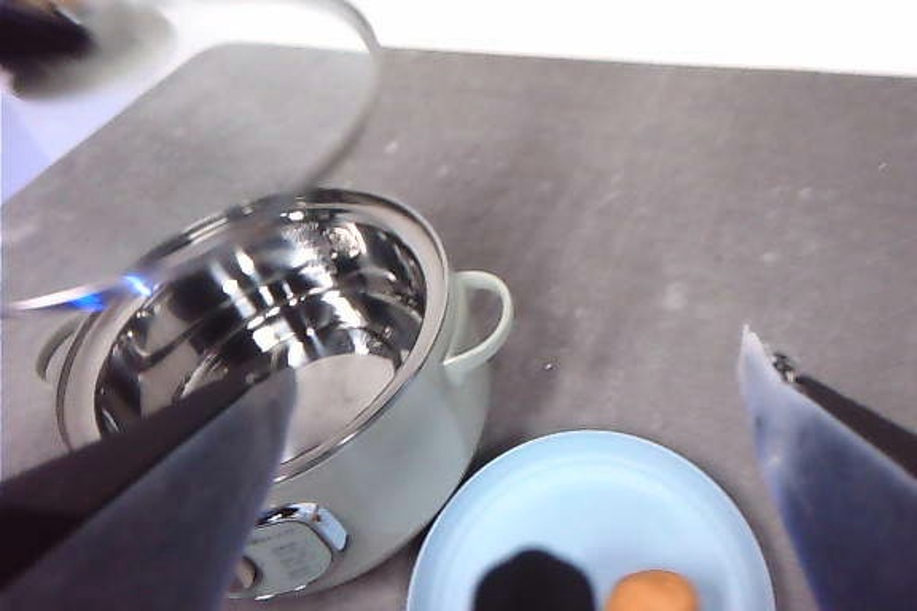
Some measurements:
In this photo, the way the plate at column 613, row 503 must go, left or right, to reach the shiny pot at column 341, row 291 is left.
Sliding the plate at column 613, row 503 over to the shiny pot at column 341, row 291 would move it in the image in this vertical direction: up.
